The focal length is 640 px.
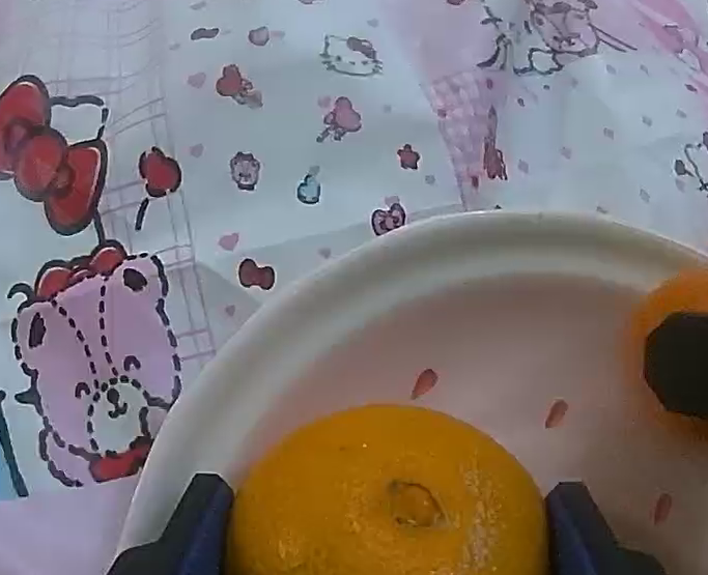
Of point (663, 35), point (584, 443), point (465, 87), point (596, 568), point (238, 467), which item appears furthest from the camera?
point (663, 35)

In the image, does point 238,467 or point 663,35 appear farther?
point 663,35

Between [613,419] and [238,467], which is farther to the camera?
[613,419]

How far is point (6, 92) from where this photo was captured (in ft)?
0.57

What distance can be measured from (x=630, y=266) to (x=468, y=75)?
0.07m

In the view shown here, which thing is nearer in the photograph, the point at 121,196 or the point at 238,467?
the point at 238,467

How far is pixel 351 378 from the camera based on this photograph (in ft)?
0.48

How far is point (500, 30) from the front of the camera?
18.5cm

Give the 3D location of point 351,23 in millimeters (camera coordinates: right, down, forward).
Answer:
(-1, -81, 184)

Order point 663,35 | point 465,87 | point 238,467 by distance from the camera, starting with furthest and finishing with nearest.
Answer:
point 663,35 > point 465,87 > point 238,467

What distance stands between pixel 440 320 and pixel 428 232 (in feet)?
0.07

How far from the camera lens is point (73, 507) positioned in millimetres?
131

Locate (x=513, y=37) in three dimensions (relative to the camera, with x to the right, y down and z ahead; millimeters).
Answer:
(51, -82, 192)

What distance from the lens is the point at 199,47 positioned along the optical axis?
18.0 centimetres

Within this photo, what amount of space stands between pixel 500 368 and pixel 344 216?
5.6cm

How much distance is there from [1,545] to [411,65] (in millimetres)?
166

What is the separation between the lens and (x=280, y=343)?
139 millimetres

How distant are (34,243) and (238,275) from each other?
0.06 meters

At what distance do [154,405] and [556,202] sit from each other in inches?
4.82

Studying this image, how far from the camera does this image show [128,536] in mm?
116

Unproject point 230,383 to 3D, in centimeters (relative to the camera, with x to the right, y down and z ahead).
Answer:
(-2.6, 2.0, 13.3)

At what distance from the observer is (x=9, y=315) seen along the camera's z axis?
147 mm

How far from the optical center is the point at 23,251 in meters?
0.15
